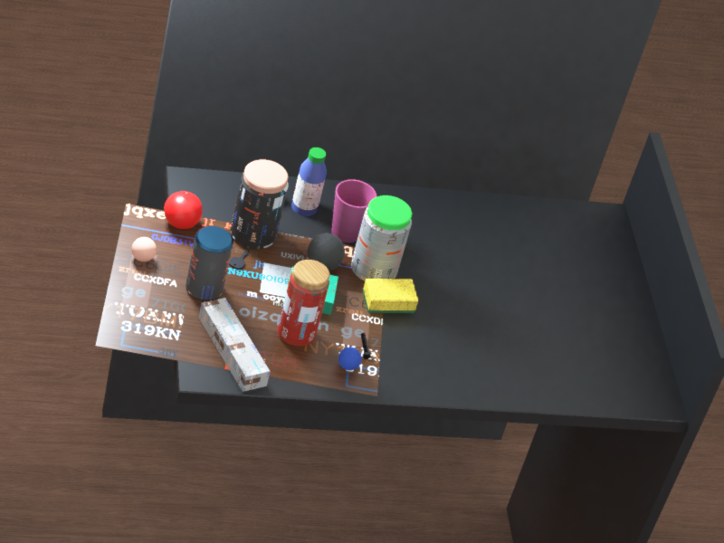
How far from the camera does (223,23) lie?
3838 millimetres

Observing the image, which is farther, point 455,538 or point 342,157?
point 455,538

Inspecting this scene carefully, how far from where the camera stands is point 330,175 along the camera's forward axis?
13.547 feet

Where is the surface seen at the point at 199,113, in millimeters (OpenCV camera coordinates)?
(-315, -306, 3984)

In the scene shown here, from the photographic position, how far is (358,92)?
3989 millimetres

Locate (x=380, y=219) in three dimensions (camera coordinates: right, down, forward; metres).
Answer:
(0.032, -0.090, 3.565)

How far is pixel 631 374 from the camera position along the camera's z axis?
362.5cm

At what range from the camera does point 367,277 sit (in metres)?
3.65

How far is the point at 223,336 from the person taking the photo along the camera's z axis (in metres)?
3.44

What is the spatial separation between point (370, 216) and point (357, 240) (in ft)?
0.25

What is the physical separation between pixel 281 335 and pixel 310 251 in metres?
0.20

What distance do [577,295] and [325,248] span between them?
0.48m

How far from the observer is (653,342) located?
3.70 meters

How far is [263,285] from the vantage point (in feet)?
11.82

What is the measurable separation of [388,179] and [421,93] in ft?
0.74

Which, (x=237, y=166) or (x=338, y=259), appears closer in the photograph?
(x=338, y=259)

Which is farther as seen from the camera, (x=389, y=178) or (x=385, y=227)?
(x=389, y=178)
